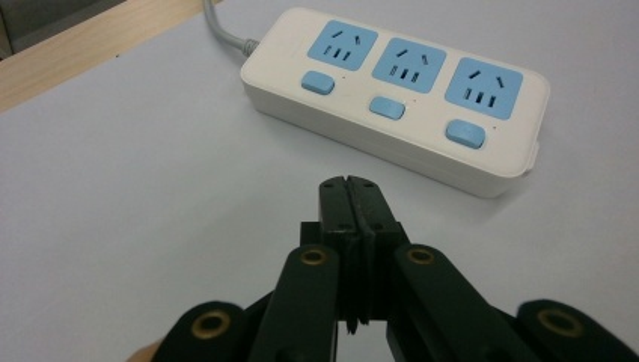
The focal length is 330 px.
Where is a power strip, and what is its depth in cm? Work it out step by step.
Location: (400, 91)
Endpoints: (250, 57), (537, 143)
Span in pixels = √((537 − 250)² + (143 − 57)²) = 300 px
True span ≈ 16.8 cm
Distance = focal length × true span / span in pixels = 330 × 16.8 / 300 = 18.5 cm
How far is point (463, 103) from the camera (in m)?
0.174
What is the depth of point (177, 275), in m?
0.179
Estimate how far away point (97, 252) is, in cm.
18.9
